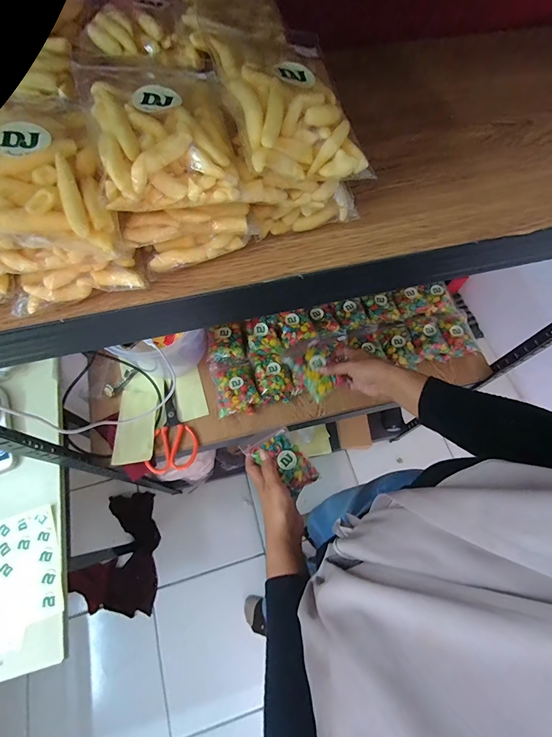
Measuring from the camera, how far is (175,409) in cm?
75.9

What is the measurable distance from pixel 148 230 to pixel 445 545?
0.291m

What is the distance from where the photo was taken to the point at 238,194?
0.725ft

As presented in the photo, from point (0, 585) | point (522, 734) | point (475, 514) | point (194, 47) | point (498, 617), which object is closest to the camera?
point (522, 734)

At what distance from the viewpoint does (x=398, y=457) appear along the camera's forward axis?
1386 millimetres

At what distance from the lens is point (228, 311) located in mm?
307

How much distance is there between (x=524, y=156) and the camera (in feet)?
1.111

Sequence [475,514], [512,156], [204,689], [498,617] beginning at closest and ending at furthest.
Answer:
1. [498,617]
2. [475,514]
3. [512,156]
4. [204,689]

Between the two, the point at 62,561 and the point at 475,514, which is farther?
the point at 62,561

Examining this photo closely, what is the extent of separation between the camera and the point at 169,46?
265mm

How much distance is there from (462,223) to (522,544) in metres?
0.248

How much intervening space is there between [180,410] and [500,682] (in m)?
0.671

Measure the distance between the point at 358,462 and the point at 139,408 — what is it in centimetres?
93.5

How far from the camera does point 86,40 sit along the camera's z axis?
263 mm

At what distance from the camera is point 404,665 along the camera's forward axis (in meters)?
0.206

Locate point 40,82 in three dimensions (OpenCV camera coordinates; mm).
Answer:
(-169, -205, 252)

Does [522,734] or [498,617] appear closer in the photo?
[522,734]

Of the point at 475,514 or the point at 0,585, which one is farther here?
the point at 0,585

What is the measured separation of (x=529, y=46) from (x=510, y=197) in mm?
254

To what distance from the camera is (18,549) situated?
57.9cm

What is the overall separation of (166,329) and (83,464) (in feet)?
1.500

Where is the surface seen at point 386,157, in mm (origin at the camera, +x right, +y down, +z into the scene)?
(105, -200, 334)

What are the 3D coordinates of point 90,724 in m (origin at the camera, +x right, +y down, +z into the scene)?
(-0.552, 1.057, 1.044)
